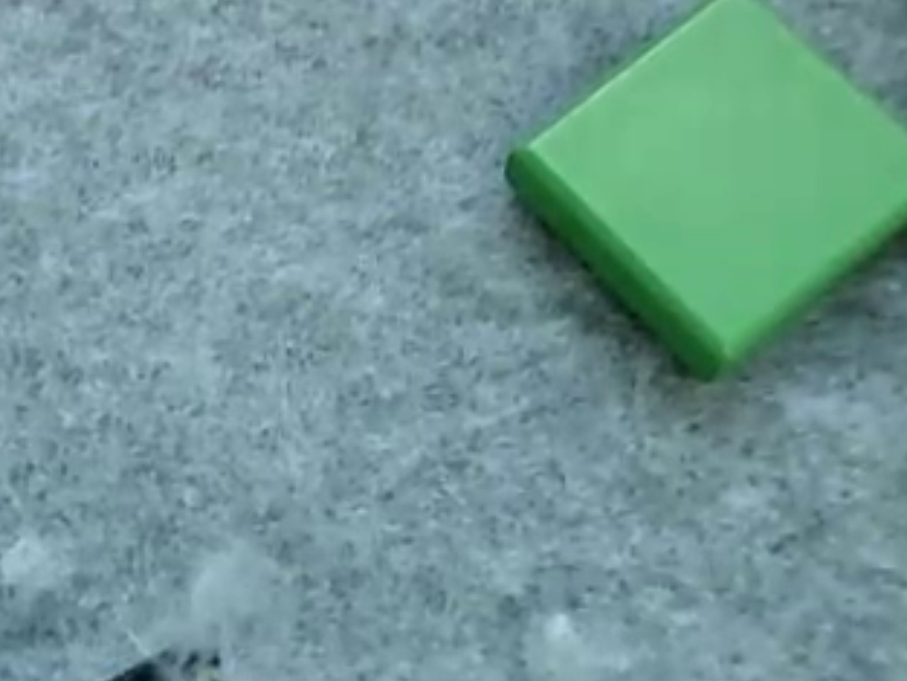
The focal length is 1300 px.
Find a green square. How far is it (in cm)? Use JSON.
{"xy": [722, 181], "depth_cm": 14.7}
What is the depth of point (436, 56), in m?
0.16
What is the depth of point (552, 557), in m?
0.15
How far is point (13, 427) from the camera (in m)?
0.16
